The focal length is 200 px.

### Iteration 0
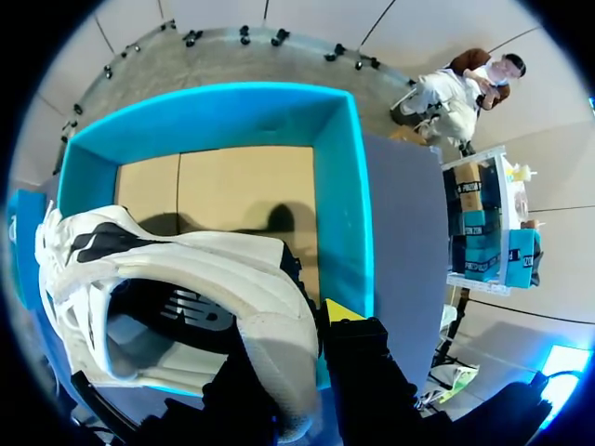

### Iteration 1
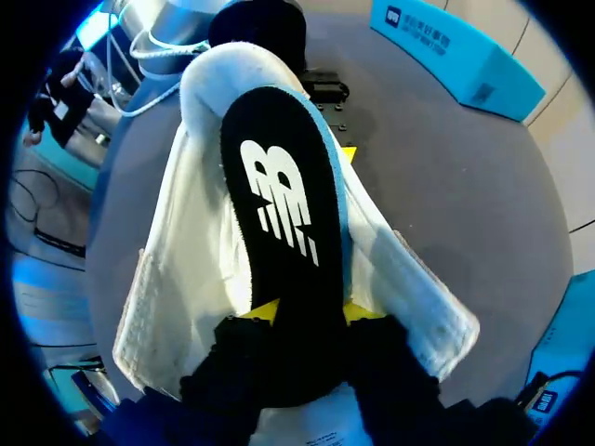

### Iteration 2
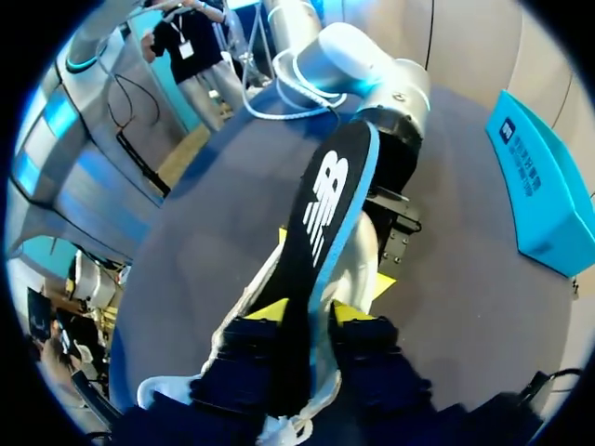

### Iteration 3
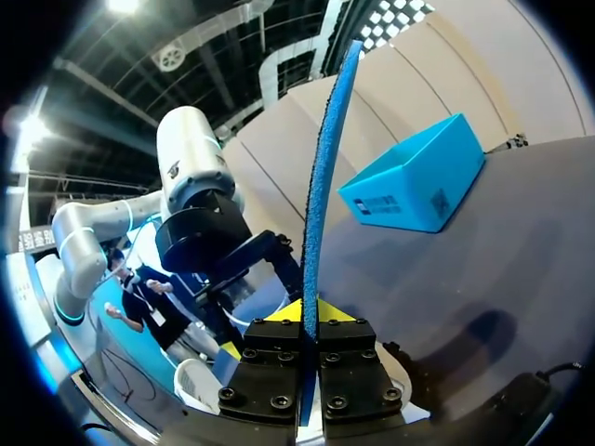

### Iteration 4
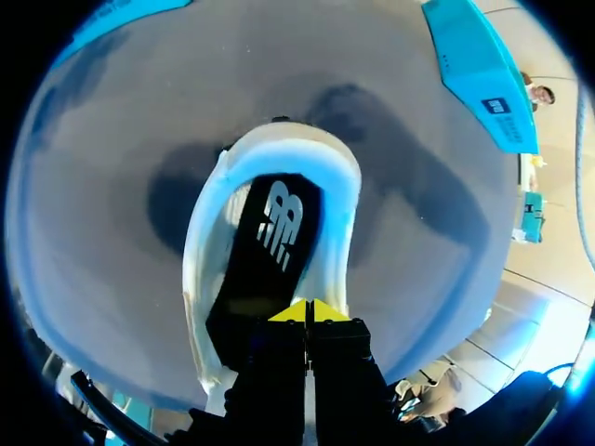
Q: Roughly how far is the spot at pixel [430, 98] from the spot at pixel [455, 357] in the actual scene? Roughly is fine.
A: 205 centimeters
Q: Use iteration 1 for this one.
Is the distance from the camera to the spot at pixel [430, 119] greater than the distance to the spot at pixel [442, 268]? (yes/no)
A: yes
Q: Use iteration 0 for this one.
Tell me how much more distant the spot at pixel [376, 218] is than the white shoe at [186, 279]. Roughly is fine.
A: 26 centimeters
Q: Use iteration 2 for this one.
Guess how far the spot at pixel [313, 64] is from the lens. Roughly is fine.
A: 20 centimeters
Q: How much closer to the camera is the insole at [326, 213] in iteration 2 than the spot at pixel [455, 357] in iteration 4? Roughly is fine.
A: 104 centimeters
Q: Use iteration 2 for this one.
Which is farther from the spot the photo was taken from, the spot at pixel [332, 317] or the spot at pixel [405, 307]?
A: the spot at pixel [405, 307]
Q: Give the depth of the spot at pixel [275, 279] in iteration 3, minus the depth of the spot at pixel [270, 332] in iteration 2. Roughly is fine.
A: 73 centimeters
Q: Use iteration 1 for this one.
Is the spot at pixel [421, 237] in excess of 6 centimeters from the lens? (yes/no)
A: yes
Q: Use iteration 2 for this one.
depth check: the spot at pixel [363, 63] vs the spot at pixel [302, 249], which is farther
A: the spot at pixel [363, 63]
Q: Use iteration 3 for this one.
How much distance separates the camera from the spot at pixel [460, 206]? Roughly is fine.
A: 31 centimeters
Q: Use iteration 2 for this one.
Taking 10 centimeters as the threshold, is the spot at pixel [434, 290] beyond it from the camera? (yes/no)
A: yes
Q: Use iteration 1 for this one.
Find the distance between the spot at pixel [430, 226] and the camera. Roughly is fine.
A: 15 centimeters
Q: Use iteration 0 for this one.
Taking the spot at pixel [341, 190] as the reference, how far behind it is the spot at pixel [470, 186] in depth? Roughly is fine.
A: 63 centimeters
